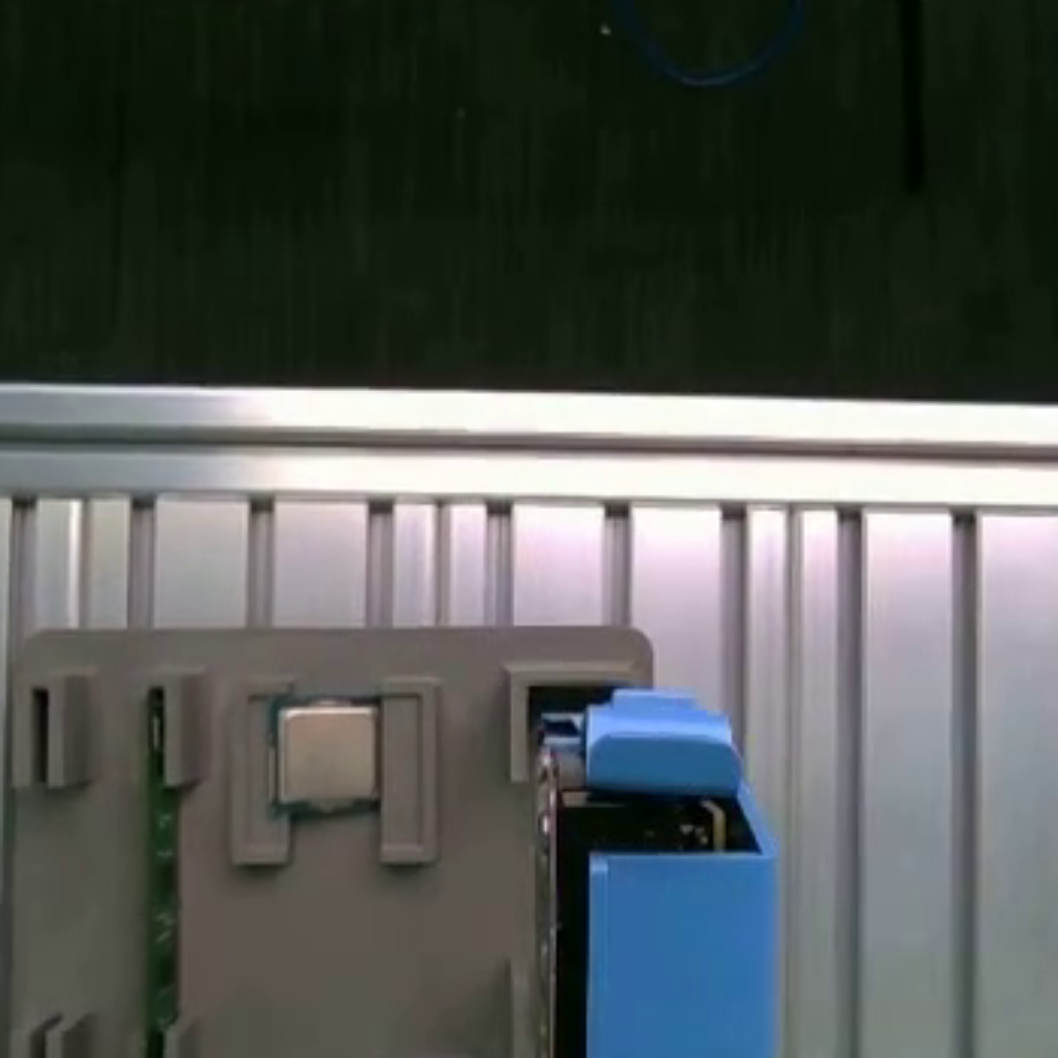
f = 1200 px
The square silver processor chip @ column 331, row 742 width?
0.030 metres

